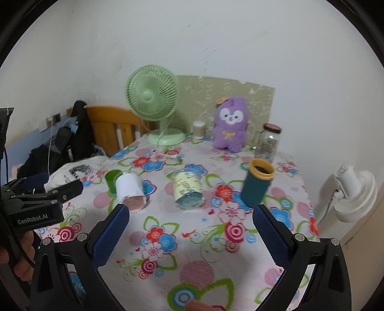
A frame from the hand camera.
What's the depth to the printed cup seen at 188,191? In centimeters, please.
about 29.7 centimeters
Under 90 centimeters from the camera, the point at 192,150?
yes
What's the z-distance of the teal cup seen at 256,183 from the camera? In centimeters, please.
about 29.5 centimeters
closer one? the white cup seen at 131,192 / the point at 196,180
the white cup seen at 131,192
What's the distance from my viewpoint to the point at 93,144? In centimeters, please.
about 94.9 centimeters
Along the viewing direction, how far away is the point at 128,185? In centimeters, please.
about 29.9 centimeters
